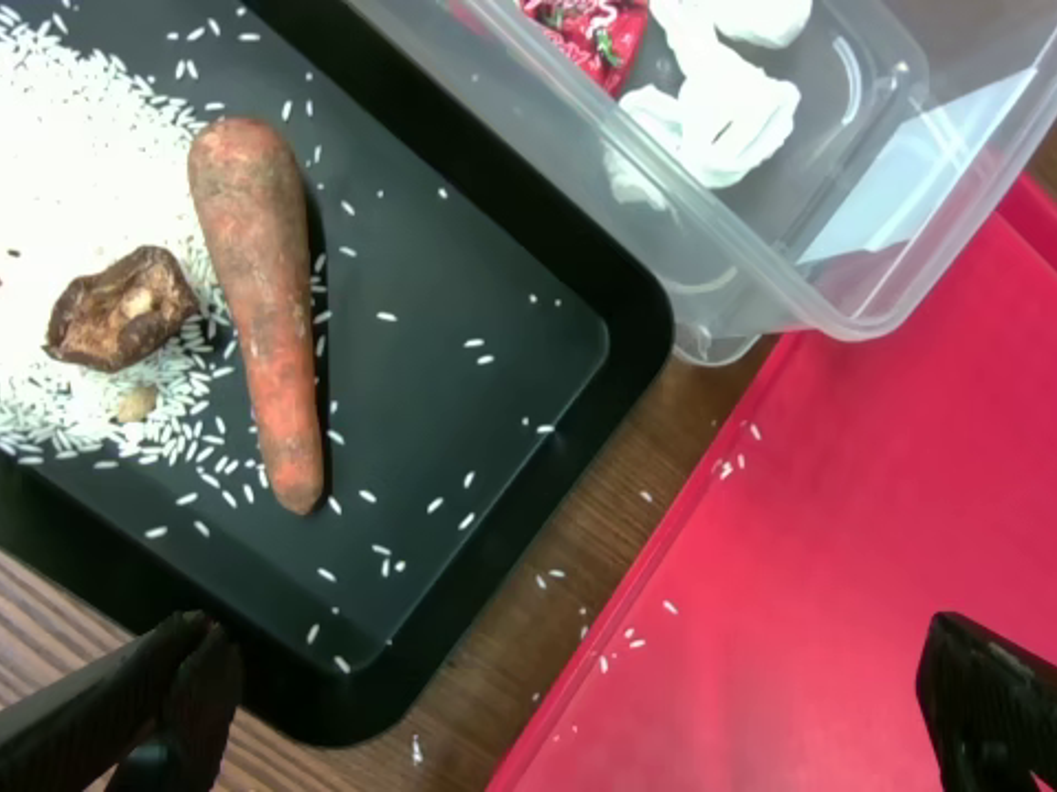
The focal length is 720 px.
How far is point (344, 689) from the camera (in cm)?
24.8
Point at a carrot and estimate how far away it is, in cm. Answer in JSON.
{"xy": [247, 185], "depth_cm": 21.7}
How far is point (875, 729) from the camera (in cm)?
31.0
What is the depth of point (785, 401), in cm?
30.5
